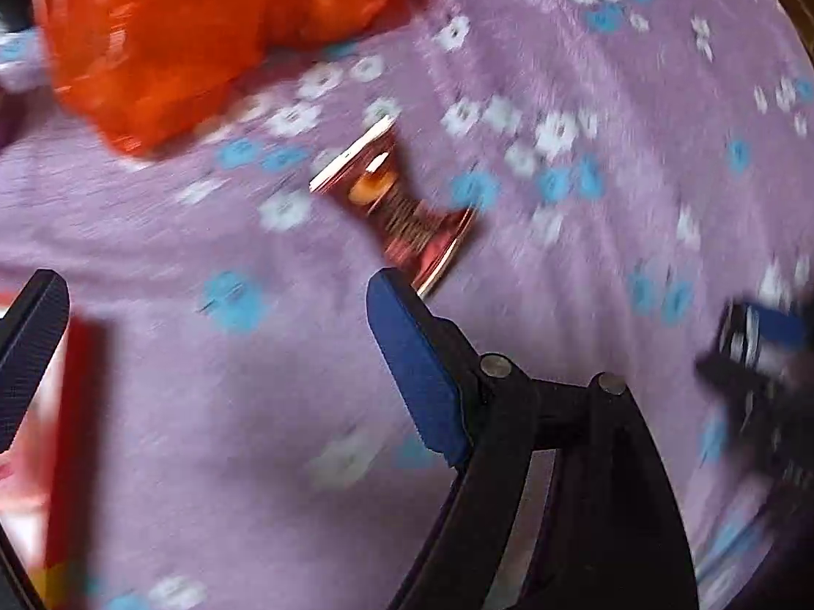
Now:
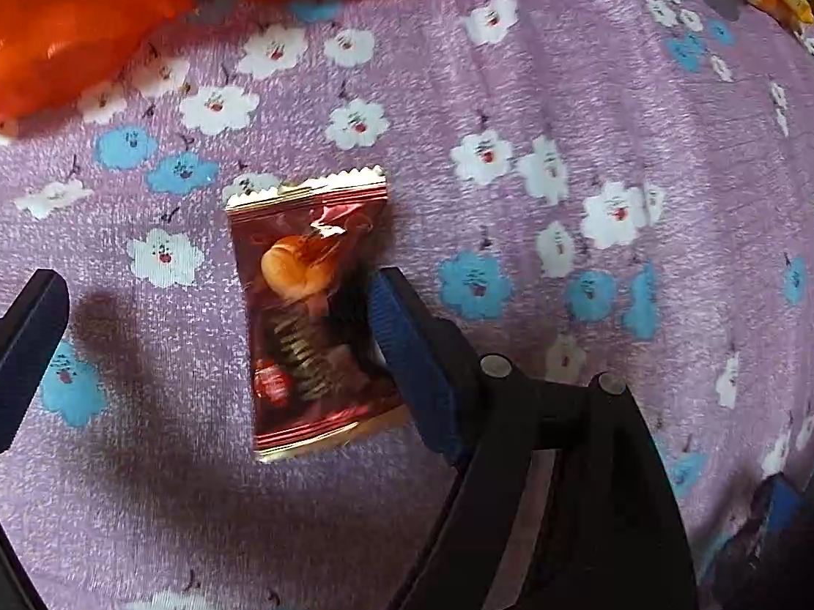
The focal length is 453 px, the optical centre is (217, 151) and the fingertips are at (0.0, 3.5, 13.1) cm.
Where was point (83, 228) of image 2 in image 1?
[227, 202]
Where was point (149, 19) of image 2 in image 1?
[240, 69]
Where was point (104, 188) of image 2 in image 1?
[233, 177]
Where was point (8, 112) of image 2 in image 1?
[147, 144]
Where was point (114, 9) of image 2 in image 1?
[218, 64]
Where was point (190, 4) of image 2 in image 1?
[262, 57]
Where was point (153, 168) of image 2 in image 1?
[263, 160]
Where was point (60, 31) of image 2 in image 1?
[185, 83]
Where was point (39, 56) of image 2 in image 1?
[171, 102]
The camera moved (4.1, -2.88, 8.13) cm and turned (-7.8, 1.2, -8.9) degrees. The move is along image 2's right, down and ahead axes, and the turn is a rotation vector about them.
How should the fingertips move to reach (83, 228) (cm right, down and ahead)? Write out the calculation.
In image 1: (227, 202)
Lens distortion: small
With the camera's turn undone = (227, 202) rotated by (7.8, -1.2, 8.9) degrees = (214, 141)
Shift in x = 214 - 83 = 131 px
Pixels from centre = 214 - 217 = -3 px
Depth = (focal length · move right - pixels from centre · move ahead) / shift = (453 · 4.1 - (-3) · 8.13) / 131 = (1857.3 - (-24.39)) / 131 = 1881.69 / 131 = 14.4 cm
Right of the camera = (x - centre x) · depth / focal length = (83 - 217) · 14.4 / 453 = -4.3 cm
Down from the camera = (y - centre y) · depth / focal length = (228 - 151) · 14.4 / 453 = 2.4 cm
Offset = (right, down, depth) - fingertips = (-4.3, 2.4, 14.4) - (0.0, 3.5, 13.1) = (-4.3, -1.1, 1.3) cm
Between the fingers? no
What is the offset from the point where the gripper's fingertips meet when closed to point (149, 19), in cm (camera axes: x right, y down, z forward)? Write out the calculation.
In image 1: (240, 69)
Lens distortion: small
With the camera's turn undone = (240, 69) rotated by (7.8, -1.2, 8.9) degrees = (249, 8)
Shift in x = 249 - 149 = 100 px
Pixels from centre = 249 - 217 = 32 px
Depth = (focal length · move right - pixels from centre · move ahead) / shift = (453 · 4.1 - 32 · 8.13) / 100 = (1857.3 - 260.16) / 100 = 1597.14 / 100 = 16.0 cm
Right of the camera ≈ -2.5 cm
Down from the camera ≈ -4.9 cm
Offset = (right, down, depth) - fingertips = (-2.5, -4.9, 16.0) - (0.0, 3.5, 13.1) = (-2.5, -8.4, 2.9) cm
Between the fingers? no
